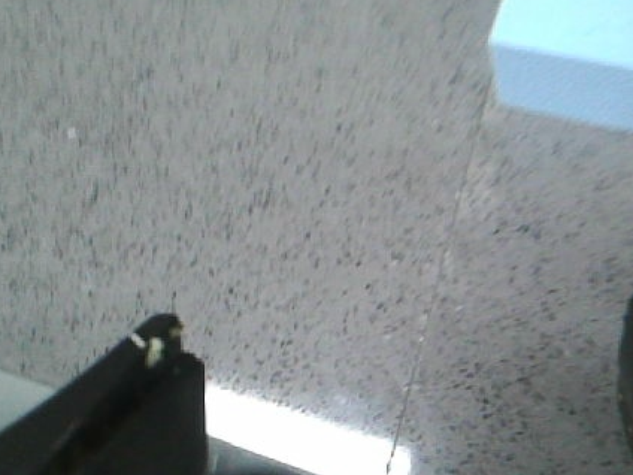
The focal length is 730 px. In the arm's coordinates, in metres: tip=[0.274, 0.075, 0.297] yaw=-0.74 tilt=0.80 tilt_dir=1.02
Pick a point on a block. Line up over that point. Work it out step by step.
Block: pixel (582, 20)
Where the gripper would land: (501, 439)
Offset right in the image ≈ 0.045 m
Offset up in the image ≈ 0.140 m
Image right, in the arm's axes = (cos(yaw), sin(yaw)) = (cos(-0.74), sin(-0.74)) = (0.738, -0.674)
Image up, in the arm's axes = (-sin(yaw), cos(yaw)) = (0.674, 0.738)
Move = offset right × image right + offset up × image up = 0.045 × (0.738, -0.674) + 0.140 × (0.674, 0.738) = (0.128, 0.073) m
Target = tip + move = (0.274, 0.075) + (0.128, 0.073) = (0.402, 0.148) m
Distance to move = √(0.128² + 0.073²) = 0.147 m
Lined up before moving (within 0.02 m)? 0.147 ≥ 0.02, so no
